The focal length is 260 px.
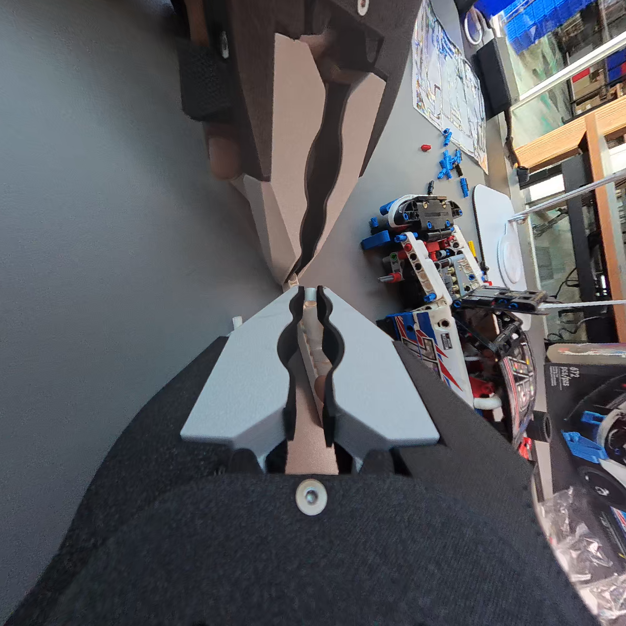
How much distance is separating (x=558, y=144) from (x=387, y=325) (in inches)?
102.32

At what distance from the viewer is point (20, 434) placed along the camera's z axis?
9.1 centimetres

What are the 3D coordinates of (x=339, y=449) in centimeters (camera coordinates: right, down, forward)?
(1.7, 8.9, 17.0)

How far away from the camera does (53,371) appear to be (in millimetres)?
97

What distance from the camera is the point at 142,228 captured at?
0.119 metres

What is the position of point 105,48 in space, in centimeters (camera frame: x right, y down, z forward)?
(-9.3, -11.8, 11.8)

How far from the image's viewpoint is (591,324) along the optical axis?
129.7cm

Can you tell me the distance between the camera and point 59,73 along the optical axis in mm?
107

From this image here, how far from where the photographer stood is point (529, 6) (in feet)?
10.213

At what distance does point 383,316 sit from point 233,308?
127 millimetres

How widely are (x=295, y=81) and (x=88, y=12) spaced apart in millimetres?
110

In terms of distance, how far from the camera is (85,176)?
0.109 meters

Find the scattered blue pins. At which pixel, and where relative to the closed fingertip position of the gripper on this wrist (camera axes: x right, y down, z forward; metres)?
[449,162], offset (0.161, -0.164, 0.159)

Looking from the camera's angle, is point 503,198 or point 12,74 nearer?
point 12,74

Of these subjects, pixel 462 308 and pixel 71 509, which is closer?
pixel 71 509

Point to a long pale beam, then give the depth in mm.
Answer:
[310,333], 161 mm

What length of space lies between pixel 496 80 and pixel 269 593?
64.0 centimetres

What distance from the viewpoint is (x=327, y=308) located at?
0.116 m

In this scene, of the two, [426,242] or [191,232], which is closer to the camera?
[191,232]
